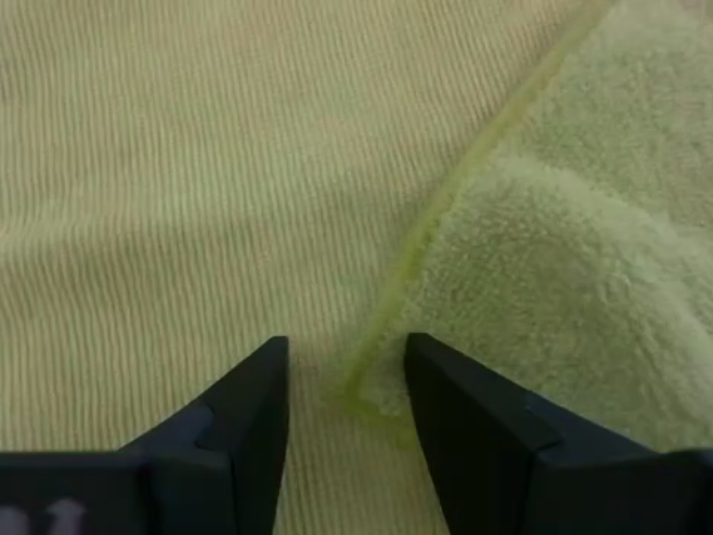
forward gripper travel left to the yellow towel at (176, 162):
3.0 centimeters
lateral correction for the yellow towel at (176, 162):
4.3 centimeters to the left
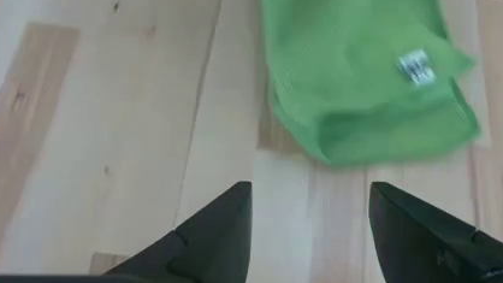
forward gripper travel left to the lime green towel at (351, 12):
20.4 centimeters
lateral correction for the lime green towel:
4.6 centimeters to the right
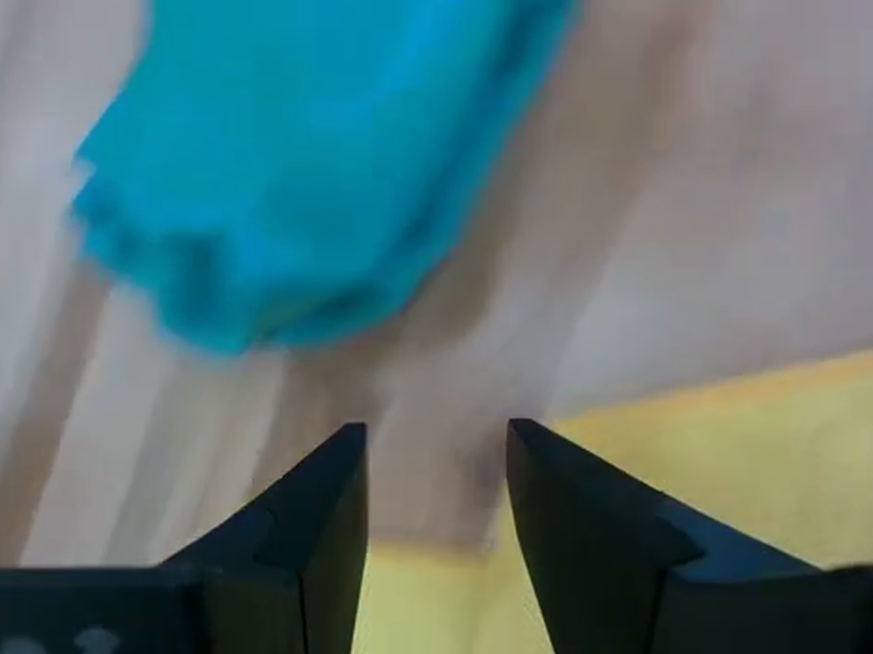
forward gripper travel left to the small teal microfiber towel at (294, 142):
9.7 centimeters
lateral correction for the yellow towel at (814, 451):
8.9 centimeters to the right
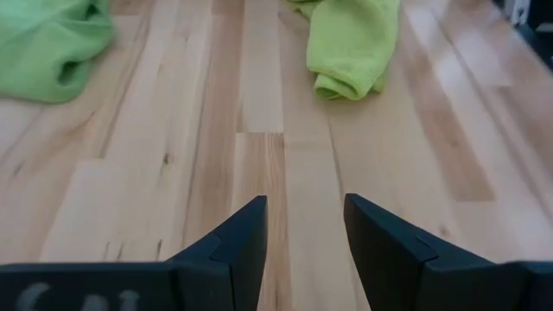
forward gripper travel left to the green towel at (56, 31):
20.0 centimeters
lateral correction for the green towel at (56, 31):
22.9 centimeters to the left
